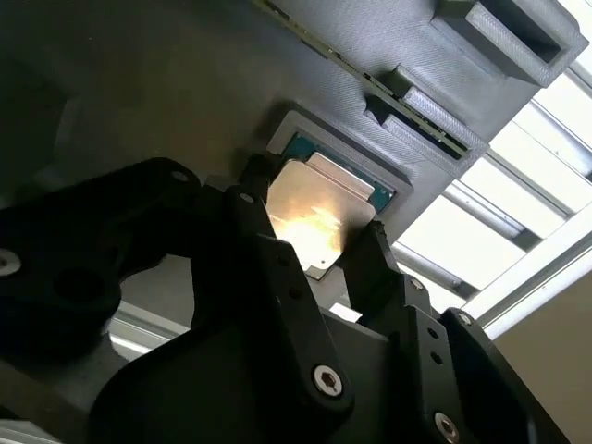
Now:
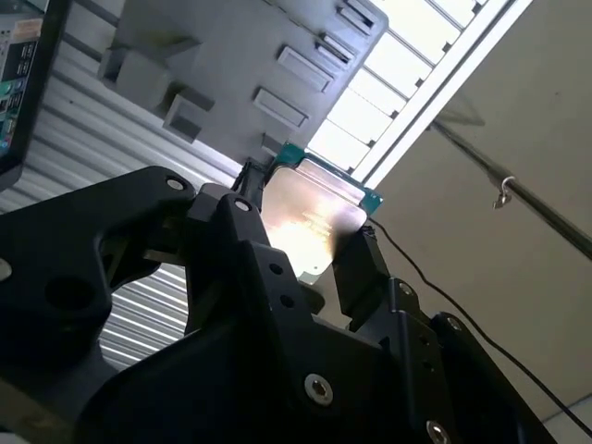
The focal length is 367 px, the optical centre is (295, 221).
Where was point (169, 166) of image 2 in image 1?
hidden
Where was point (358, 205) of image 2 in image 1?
moved
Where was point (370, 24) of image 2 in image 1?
[547, 55]
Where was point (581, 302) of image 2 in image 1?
out of view
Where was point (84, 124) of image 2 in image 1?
out of view
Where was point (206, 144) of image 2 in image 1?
hidden
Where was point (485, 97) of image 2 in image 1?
hidden
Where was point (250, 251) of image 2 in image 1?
on the gripper
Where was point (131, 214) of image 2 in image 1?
on the gripper
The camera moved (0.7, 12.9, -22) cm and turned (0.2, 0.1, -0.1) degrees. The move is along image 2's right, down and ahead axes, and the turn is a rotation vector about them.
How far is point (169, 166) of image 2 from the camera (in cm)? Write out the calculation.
Match in image 1: hidden, so can't triangulate
Depth by eye ≈ 42.7 cm
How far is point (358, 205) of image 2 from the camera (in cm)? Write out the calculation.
Match in image 1: it moved, so can't triangulate
Depth by eye ≈ 14.0 cm
